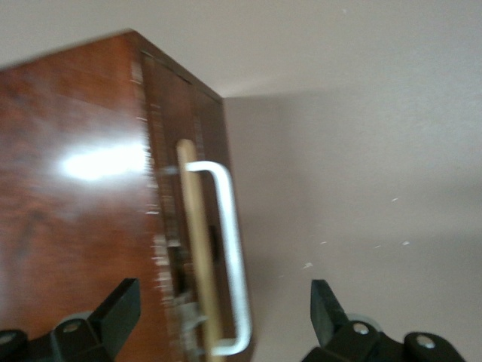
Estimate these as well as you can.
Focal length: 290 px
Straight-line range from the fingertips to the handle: 4.0 inches.
